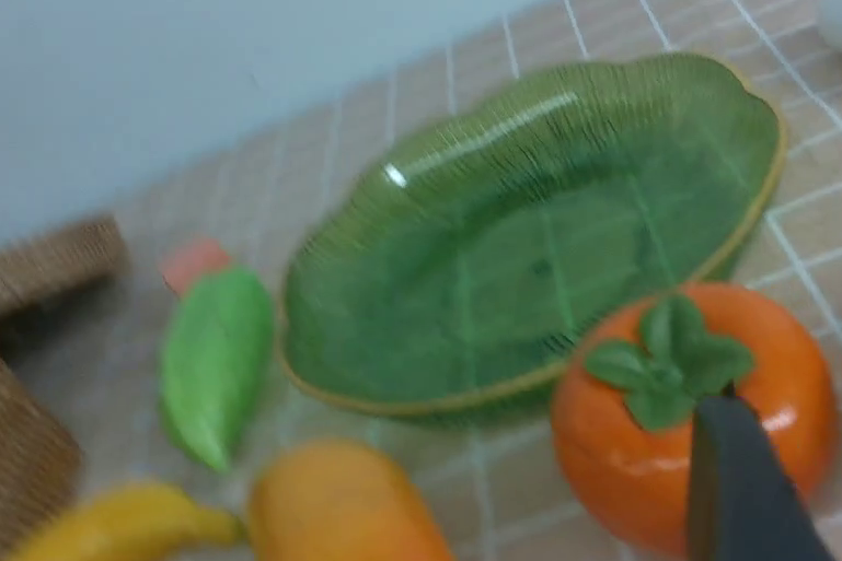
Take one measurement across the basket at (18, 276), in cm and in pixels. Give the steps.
Physical size ≈ 3.6 cm
Opposite edges: (23, 241), (45, 298)
Size in the image = √((45 − 23)² + (298 − 241)²) = 61 px
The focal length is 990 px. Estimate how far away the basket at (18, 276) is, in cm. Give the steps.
Depth = focal length × physical size ÷ size in the image = 990 × 3.6 ÷ 61 = 58.4 cm
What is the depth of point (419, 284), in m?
0.517
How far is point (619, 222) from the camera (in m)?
0.478
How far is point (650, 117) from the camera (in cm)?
50.7
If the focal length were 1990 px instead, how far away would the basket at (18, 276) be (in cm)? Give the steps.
Depth = focal length × physical size ÷ size in the image = 1990 × 3.6 ÷ 61 = 117.4 cm
